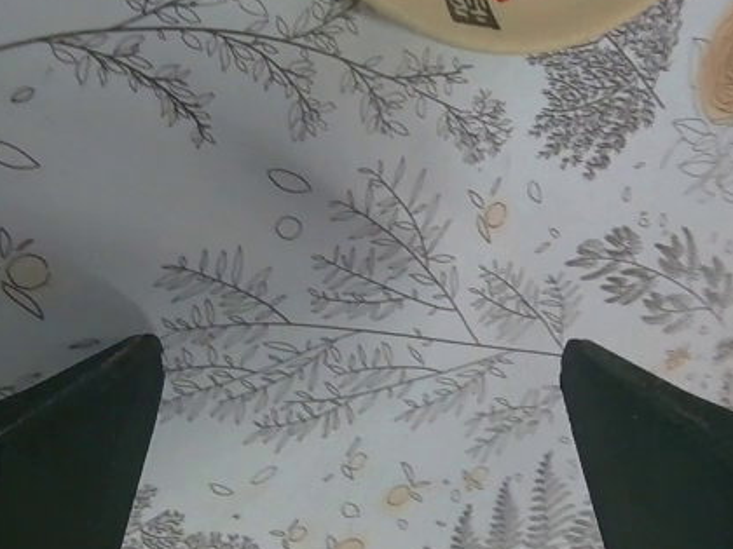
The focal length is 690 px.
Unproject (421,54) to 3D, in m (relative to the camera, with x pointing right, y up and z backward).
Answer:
(0.013, 0.050, -0.157)

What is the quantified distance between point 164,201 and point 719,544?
114mm

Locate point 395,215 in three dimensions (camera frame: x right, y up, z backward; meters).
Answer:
(0.007, 0.015, -0.173)

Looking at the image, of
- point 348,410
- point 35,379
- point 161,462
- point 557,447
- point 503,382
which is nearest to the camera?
point 35,379

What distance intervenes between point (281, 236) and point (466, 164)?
0.053 m

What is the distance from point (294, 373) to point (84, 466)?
7.2cm

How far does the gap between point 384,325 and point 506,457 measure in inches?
3.49

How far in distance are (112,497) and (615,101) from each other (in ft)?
0.537

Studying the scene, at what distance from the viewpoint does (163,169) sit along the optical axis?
139 mm

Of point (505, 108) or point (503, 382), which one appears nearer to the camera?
point (505, 108)

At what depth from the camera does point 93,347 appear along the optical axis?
0.484ft

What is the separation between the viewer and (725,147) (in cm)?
23.0

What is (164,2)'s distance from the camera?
12.5 cm

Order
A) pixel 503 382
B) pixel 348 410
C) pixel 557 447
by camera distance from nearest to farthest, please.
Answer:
pixel 348 410, pixel 503 382, pixel 557 447

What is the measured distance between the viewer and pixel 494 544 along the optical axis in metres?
0.266

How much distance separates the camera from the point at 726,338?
0.289 metres

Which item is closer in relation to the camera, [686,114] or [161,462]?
[161,462]

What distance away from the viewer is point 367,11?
0.146 metres

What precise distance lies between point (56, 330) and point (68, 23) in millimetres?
61

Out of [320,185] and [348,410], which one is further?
[348,410]

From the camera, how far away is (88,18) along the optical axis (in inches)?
4.73

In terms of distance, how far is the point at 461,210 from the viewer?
183 millimetres

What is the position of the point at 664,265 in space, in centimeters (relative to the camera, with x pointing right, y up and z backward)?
(10.6, 0.3, -24.2)
